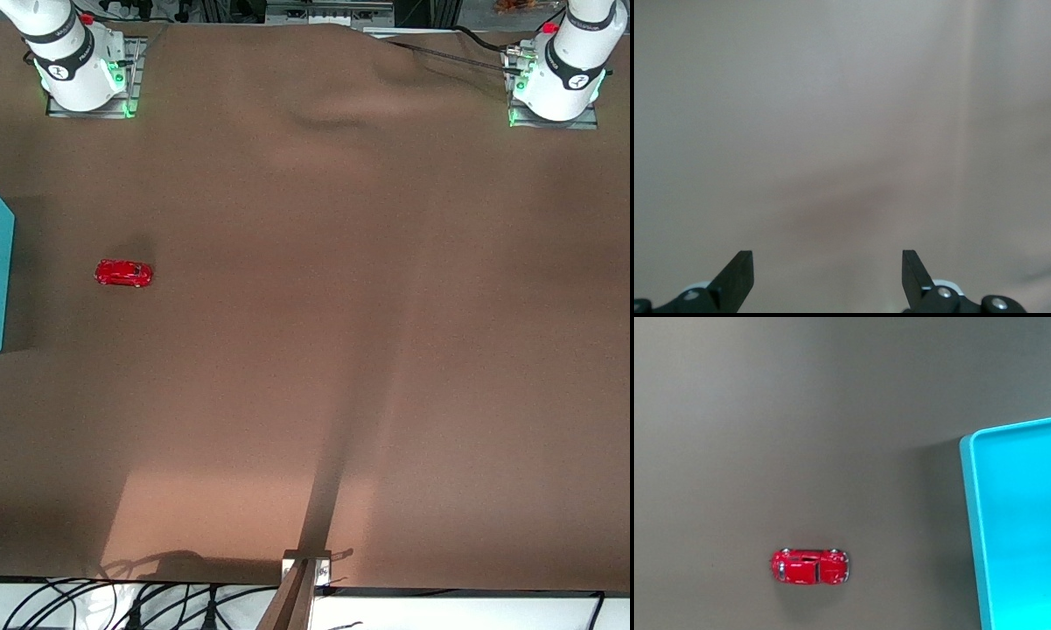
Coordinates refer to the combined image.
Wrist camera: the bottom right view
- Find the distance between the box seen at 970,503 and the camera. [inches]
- It's about 20.0 inches away.
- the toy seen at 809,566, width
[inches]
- 1.8 inches wide.
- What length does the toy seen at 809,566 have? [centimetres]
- Probably 10.2 centimetres.
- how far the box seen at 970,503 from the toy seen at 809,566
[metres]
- Best guess: 0.220 metres.
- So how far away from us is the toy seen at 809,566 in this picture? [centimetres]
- The toy seen at 809,566 sits about 51.3 centimetres away.
